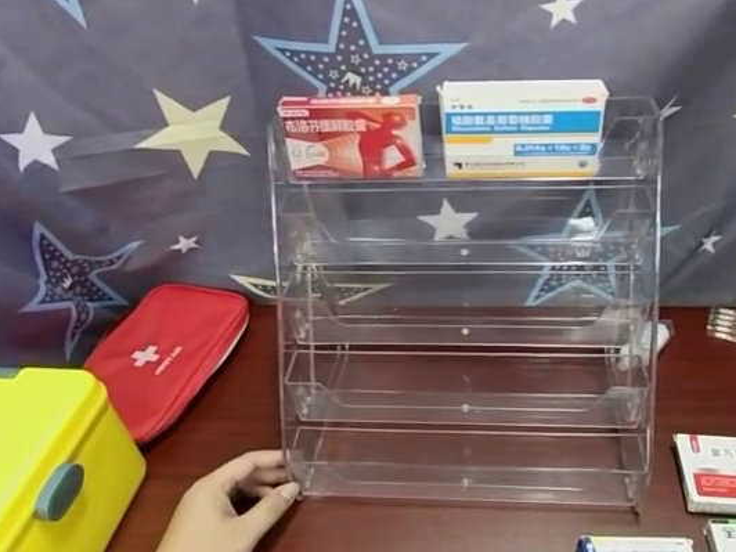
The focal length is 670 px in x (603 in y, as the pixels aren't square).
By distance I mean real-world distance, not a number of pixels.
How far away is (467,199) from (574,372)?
246 millimetres

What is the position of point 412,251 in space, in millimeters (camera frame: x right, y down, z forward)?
(53, -32, 770)

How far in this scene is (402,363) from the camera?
740 millimetres

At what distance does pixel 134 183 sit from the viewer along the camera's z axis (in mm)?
761

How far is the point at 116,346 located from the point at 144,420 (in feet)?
0.506

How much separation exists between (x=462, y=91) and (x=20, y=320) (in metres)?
0.509

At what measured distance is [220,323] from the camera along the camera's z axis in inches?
31.21

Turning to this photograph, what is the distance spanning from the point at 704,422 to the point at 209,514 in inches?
18.19

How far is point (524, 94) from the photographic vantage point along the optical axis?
19.83 inches

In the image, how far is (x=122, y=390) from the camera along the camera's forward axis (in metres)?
0.745

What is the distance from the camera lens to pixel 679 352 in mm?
720

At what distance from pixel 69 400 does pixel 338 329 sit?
323mm

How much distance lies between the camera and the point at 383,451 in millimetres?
651

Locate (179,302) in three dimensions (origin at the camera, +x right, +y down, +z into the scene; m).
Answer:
(-0.225, 0.034, 0.835)

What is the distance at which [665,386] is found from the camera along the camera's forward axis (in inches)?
27.11

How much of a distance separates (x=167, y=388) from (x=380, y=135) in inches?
15.19

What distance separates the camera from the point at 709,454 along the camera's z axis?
1.903 ft

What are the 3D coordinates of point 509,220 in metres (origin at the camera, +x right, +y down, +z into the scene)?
(0.153, -0.067, 0.705)
